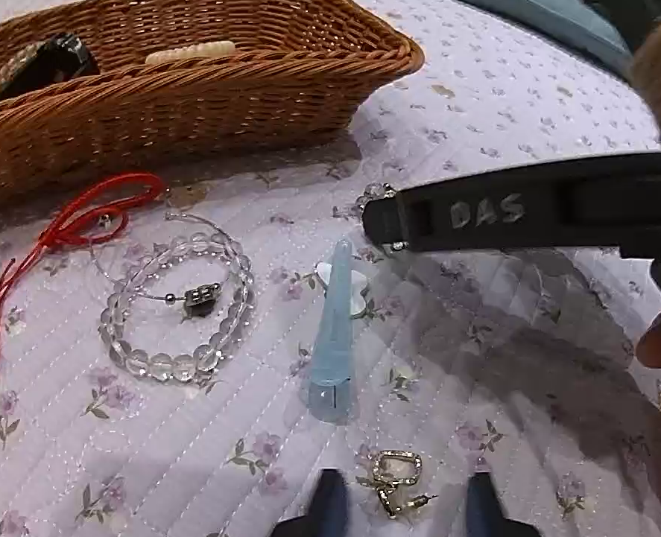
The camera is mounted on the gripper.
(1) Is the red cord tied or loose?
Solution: Tied in a bow
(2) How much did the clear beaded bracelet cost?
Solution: Can't tell from the photo.
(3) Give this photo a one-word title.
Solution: Trinkets
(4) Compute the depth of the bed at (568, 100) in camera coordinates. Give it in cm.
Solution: 43.0
